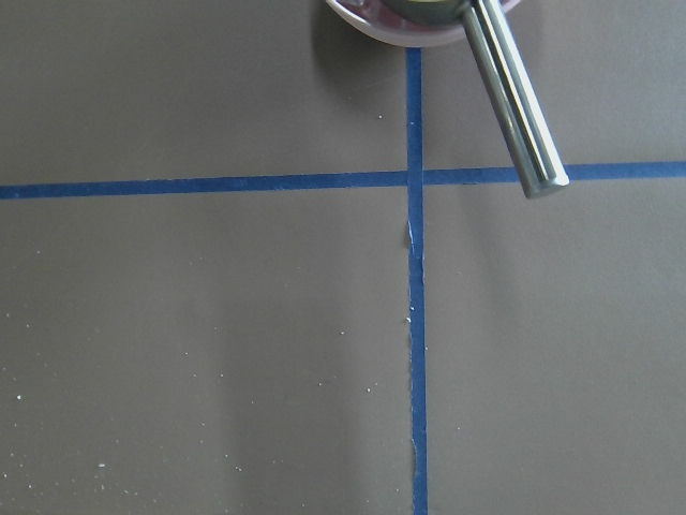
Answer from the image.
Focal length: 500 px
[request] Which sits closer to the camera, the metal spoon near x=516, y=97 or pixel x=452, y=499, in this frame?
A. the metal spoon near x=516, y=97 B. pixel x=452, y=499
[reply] A. the metal spoon near x=516, y=97
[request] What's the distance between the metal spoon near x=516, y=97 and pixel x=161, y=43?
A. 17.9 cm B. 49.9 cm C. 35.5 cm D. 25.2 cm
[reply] D. 25.2 cm
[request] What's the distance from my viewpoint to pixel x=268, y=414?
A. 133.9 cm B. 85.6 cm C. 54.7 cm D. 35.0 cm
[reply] D. 35.0 cm
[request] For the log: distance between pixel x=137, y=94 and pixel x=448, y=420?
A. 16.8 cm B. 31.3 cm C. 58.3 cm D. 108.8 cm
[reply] B. 31.3 cm
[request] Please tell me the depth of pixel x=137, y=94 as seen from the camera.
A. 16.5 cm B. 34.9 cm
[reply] B. 34.9 cm
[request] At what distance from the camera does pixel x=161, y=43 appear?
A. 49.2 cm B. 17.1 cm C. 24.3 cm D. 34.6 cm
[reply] D. 34.6 cm
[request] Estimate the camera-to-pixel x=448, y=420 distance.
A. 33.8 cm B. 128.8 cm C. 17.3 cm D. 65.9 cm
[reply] A. 33.8 cm
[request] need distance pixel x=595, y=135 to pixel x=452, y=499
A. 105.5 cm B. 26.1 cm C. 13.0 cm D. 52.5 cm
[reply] B. 26.1 cm
